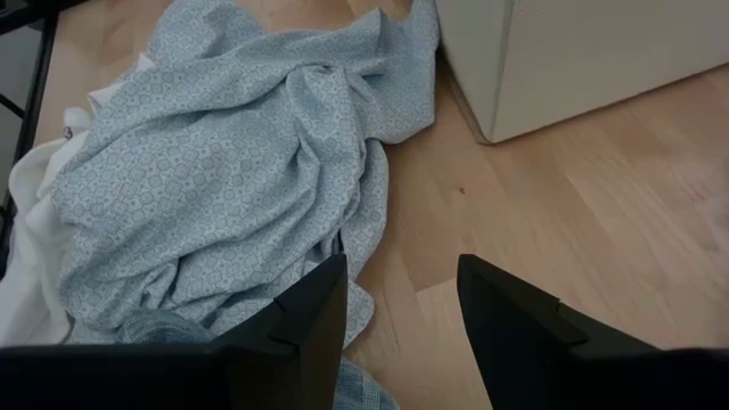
Prompt: For a straight-on approach to the light blue garment at x=216, y=160, what lateral and vertical repositioning does the gripper need first? (Unit: mm)
Response: left: 105 mm, up: 1 mm

Prompt: Determine the axial distance between the fingertips and the light blue garment at x=216, y=160. (Unit: mm)
Response: 133 mm

